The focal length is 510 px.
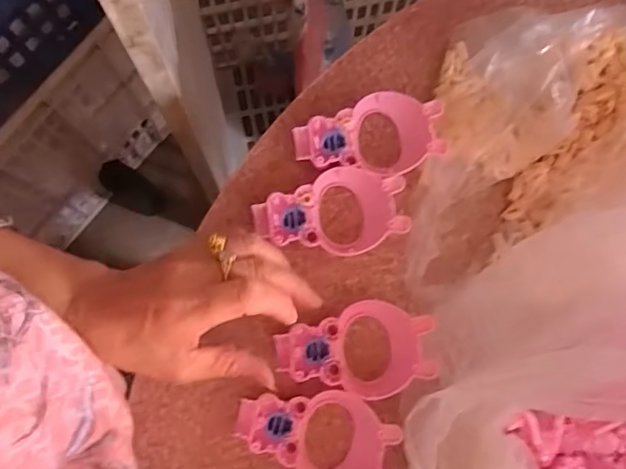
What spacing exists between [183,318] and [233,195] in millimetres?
126

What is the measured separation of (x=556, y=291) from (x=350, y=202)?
0.146 m

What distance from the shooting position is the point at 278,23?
1113 mm

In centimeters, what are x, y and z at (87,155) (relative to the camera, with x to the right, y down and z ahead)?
(-43.3, -15.2, 97.6)

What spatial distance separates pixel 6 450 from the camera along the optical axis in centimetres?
22.8

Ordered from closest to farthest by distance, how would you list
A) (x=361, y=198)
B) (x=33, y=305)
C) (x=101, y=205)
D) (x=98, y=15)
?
(x=33, y=305) < (x=361, y=198) < (x=98, y=15) < (x=101, y=205)

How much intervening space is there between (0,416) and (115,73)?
0.756m

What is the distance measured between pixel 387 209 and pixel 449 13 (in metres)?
0.173

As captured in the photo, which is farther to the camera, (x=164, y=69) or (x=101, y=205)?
(x=101, y=205)

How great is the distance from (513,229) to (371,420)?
0.163 m

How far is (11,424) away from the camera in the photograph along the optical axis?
0.231 metres

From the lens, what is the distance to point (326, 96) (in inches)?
15.30

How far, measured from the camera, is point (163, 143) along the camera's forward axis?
1.164m

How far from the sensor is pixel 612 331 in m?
0.294

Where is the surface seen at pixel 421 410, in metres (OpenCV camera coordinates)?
(0.060, 0.098, 0.287)

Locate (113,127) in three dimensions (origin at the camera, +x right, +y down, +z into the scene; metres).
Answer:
(-0.385, -0.206, 0.981)

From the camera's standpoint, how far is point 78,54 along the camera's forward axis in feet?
2.475

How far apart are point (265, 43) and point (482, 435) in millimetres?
1015

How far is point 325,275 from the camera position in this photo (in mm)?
366

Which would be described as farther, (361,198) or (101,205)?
(101,205)

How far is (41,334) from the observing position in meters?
0.273

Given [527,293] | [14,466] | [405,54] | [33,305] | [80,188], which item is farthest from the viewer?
[80,188]

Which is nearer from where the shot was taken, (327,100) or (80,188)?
(327,100)
